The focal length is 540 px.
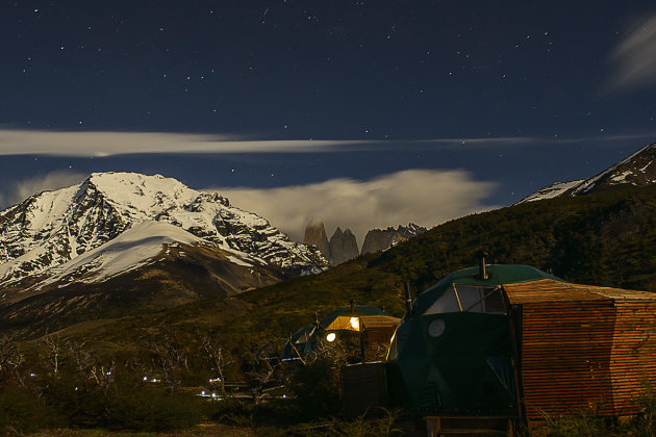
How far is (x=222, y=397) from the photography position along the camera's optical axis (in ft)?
84.4

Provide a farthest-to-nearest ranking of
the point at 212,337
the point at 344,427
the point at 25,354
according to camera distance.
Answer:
the point at 212,337, the point at 25,354, the point at 344,427

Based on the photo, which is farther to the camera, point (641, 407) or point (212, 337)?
point (212, 337)

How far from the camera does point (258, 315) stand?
77.1m

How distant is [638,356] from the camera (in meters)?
13.4

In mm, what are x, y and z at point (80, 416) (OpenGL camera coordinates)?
(-10063, -8072, -22094)

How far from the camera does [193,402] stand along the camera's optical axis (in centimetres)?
2248

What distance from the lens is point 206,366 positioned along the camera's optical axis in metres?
47.8

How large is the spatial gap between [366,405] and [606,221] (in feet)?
222

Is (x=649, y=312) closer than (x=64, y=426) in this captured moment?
Yes

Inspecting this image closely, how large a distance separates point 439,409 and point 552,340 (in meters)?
3.84

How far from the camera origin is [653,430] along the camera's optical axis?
11.4 meters

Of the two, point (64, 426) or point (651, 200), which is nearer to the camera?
point (64, 426)

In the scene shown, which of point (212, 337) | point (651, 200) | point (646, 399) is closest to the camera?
point (646, 399)

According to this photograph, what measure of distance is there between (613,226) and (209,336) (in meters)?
52.9

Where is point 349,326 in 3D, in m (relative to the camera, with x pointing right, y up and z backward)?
(1.50, -7.55, -38.03)

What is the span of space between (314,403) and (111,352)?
132 ft

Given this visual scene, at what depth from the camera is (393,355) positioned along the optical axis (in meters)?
18.0

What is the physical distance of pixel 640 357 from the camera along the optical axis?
13.4 m

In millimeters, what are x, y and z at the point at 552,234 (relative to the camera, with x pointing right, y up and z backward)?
(32366, -2328, -78312)

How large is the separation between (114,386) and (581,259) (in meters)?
60.0

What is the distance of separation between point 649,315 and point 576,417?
11.0 feet

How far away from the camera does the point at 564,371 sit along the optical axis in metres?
13.1
